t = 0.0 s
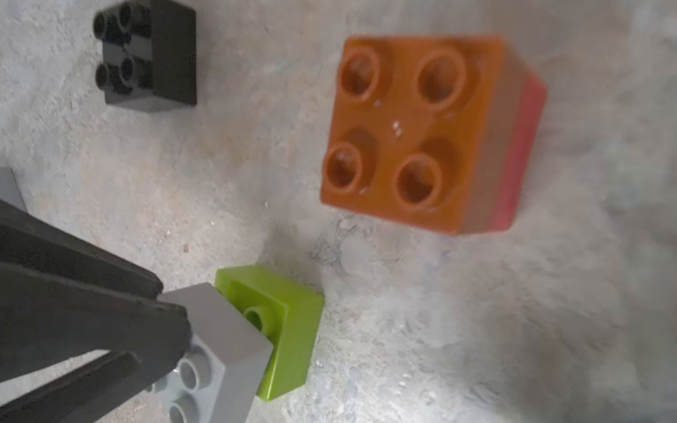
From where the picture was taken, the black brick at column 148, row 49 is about 0.171 m away.
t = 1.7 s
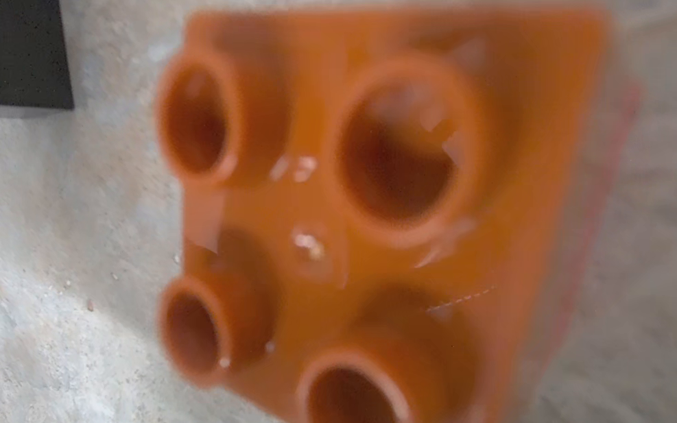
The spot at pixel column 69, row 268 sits 0.138 m from the camera.
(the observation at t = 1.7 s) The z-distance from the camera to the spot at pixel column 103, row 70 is 0.115 m.
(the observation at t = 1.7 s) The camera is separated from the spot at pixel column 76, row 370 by 0.145 m.
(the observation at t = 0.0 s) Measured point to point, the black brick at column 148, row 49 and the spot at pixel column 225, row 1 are 0.032 m apart.
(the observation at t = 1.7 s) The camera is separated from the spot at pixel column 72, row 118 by 0.125 m.
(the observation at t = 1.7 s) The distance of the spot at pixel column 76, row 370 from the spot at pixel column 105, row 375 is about 0.020 m.
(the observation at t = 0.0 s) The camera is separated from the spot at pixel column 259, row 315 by 0.139 m.
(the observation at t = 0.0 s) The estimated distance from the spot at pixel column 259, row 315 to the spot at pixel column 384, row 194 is 0.064 m.
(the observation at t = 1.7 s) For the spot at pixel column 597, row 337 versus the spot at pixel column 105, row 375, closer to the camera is the spot at pixel column 597, row 337.
